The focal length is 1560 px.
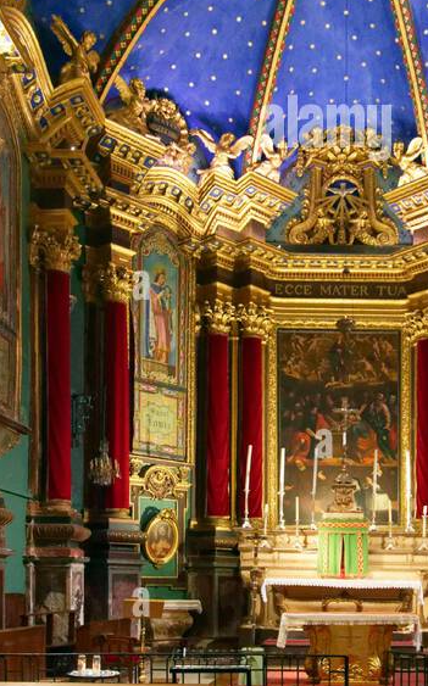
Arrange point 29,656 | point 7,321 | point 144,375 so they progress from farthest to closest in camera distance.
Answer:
1. point 144,375
2. point 7,321
3. point 29,656

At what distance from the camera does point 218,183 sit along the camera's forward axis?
23385mm

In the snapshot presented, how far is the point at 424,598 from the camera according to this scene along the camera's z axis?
73.7 ft

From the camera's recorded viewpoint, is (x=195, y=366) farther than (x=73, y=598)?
Yes

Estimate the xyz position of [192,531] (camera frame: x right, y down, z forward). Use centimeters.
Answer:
(-31, 273, 2313)

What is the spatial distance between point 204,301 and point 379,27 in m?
4.96

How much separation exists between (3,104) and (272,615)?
817 cm

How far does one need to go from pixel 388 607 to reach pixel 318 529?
1.95 metres

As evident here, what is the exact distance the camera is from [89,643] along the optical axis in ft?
58.3

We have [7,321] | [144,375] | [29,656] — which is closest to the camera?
[29,656]

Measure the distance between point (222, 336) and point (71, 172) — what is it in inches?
182

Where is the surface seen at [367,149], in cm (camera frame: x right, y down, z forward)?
(240, -303, 2422)

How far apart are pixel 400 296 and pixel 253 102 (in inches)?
150

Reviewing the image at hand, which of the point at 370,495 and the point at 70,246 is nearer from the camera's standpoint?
the point at 70,246

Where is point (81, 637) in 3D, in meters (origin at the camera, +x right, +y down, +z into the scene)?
(-1.46, 3.25, 17.85)

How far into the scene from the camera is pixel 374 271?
24.5 metres

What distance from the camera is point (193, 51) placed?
895 inches

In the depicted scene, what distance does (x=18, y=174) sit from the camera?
63.6 ft

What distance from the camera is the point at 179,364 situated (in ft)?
77.2

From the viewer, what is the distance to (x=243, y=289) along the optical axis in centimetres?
2391

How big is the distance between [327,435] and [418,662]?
602cm

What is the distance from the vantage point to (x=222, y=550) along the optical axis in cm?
2297

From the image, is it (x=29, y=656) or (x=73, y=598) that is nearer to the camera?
(x=29, y=656)
